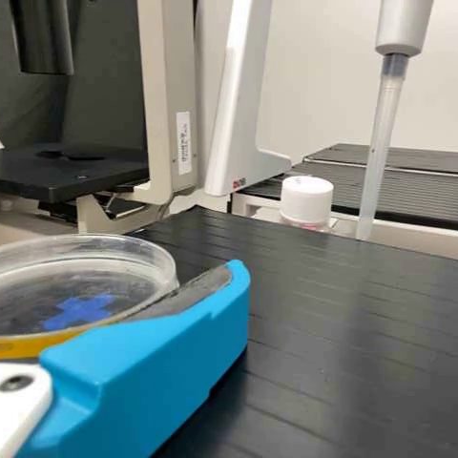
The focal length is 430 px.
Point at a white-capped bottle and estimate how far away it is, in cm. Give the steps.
Position in the image: (307, 201)
Opposite edges: (280, 199), (331, 205)
Apparent size = √((331 - 280)² + (205 - 199)²) = 51 px
Physical size ≈ 3.6 cm
Distance = focal length × physical size / apparent size = 430 × 3.6 / 51 = 30.4 cm
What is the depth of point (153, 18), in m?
0.281
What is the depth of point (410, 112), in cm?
92.7
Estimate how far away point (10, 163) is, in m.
0.351
